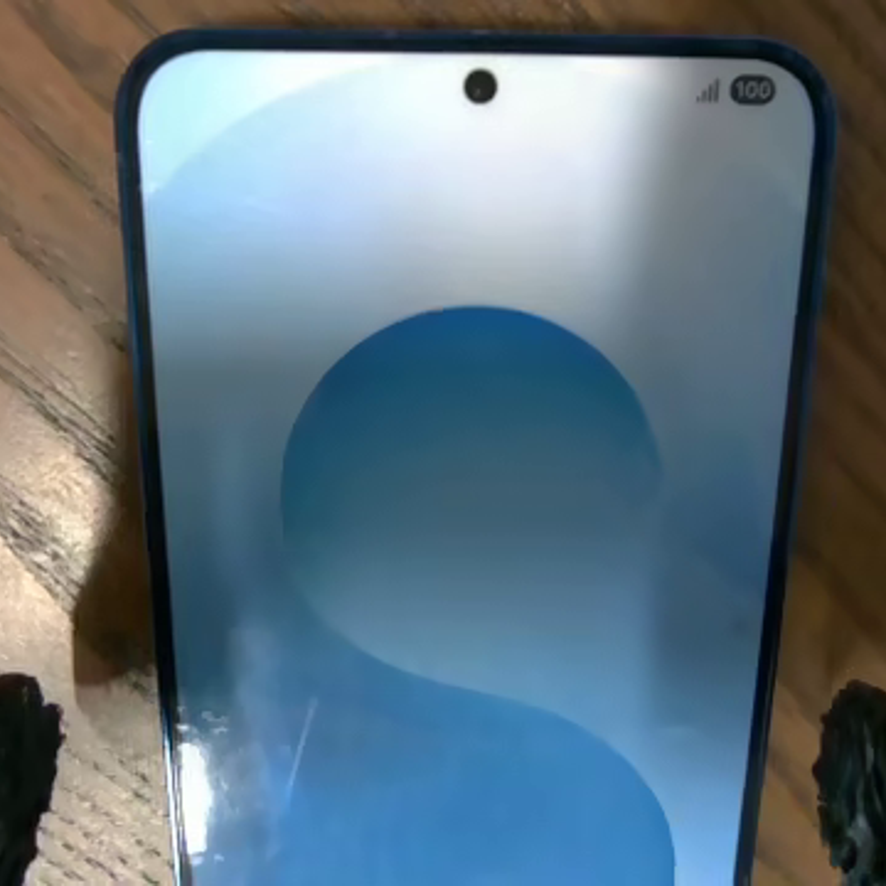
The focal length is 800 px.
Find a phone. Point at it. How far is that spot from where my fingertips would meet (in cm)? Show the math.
Where the fingertips would meet: at (436, 727), depth ~ 9.5 cm
Phone: at (473, 230), depth ~ 8.5 cm
Ahead = object depth - fingertip depth = 8.5 - 9.5 = -1.0 cm
Right of the fingertips ~ 0.4 cm
Down from the fingertips ~ -5.6 cm
Straight-line distance = sqrt(ahead**2 + right**2 + down**2) = sqrt((-1.0)**2 + 0.4**2 + (-5.6)**2) = 5.7 cm
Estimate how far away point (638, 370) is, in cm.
8.9
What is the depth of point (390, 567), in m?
0.094
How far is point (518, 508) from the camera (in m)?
0.092
